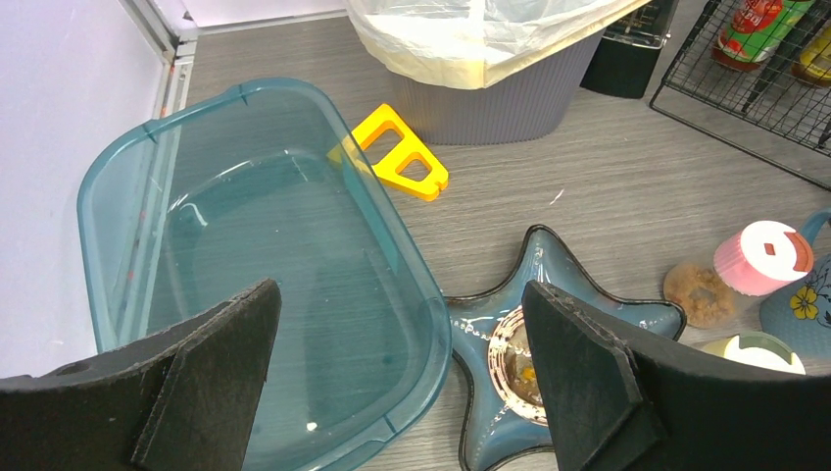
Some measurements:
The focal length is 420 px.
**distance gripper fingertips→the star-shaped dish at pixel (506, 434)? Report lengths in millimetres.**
~242 millimetres

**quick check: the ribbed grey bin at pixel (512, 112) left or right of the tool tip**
Right

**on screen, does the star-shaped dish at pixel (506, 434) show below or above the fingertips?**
Below

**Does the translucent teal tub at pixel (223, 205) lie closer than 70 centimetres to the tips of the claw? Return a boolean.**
True

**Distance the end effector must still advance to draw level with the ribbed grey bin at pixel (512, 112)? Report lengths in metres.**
~0.29 metres

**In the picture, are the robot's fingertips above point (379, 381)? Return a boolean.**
True

